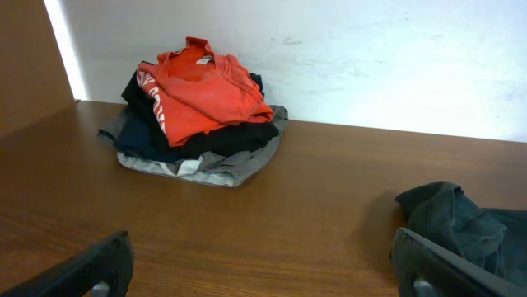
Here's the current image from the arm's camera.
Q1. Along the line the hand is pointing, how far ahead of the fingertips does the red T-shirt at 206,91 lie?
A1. 321 millimetres.

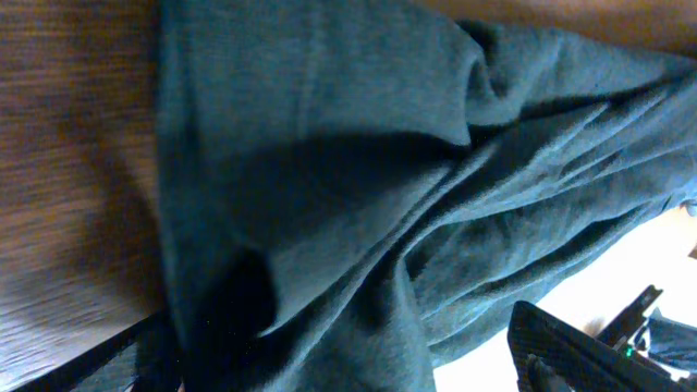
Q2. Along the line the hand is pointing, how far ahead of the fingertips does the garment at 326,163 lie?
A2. 7 millimetres.

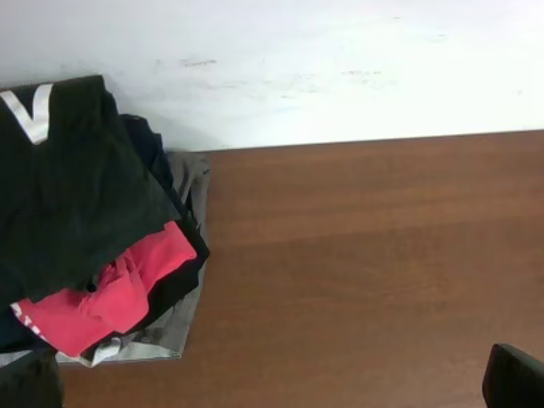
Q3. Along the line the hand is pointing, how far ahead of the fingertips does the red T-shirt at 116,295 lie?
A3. 251 millimetres.

